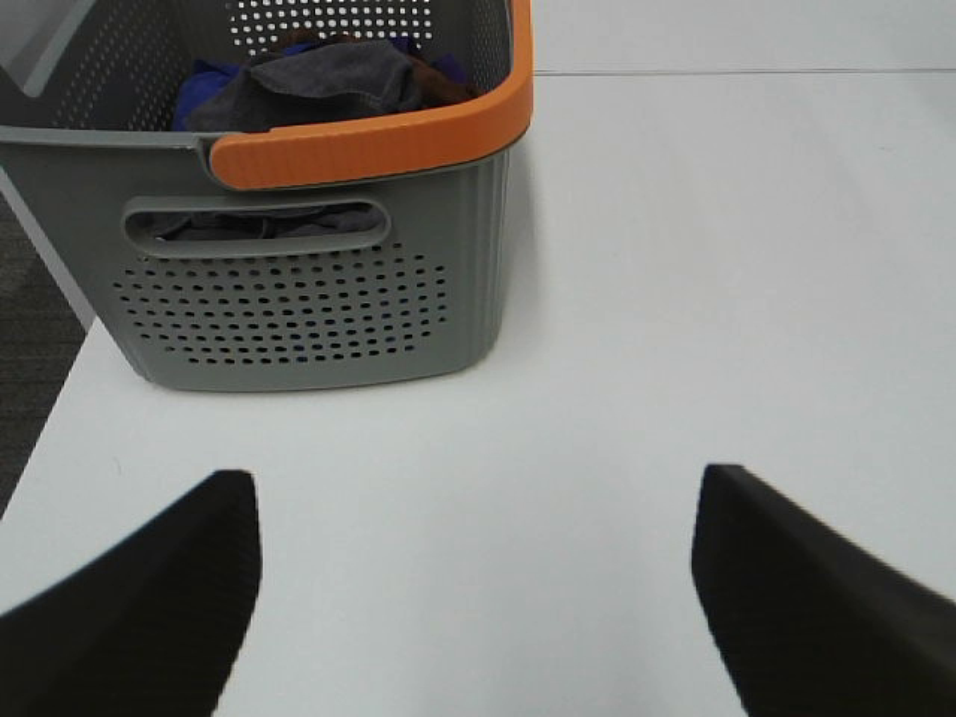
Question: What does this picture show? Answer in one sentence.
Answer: A grey plastic basket with an orange handle holds dark, blue and brown cloths on a white table, with two dark gripper fingers in the foreground.

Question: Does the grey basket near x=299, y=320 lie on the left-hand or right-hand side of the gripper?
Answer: Left.

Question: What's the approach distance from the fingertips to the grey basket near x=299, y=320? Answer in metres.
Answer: 0.271 m.

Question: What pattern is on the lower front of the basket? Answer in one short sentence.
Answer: It has rows of small oval holes.

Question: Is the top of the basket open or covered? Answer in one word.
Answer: Open

